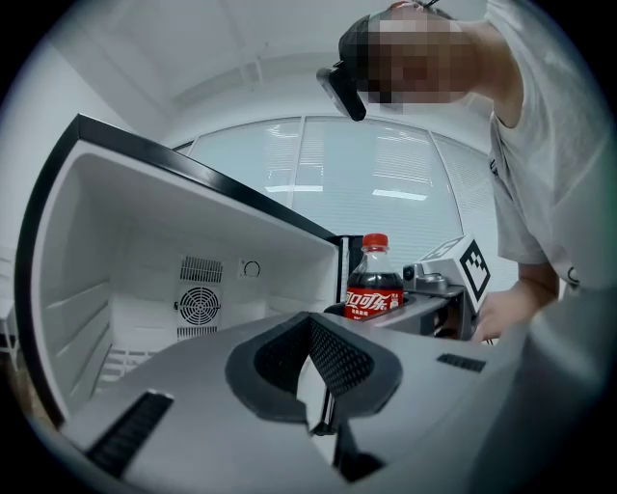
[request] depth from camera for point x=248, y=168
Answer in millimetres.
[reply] About 950mm
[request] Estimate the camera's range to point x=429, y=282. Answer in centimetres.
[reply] About 13.9cm
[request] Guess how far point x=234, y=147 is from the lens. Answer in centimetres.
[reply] About 103.7cm
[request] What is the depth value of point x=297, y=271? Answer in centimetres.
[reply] About 33.8cm
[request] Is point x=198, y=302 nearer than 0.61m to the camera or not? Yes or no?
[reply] Yes
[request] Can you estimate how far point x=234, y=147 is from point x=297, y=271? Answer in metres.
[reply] About 1.307m
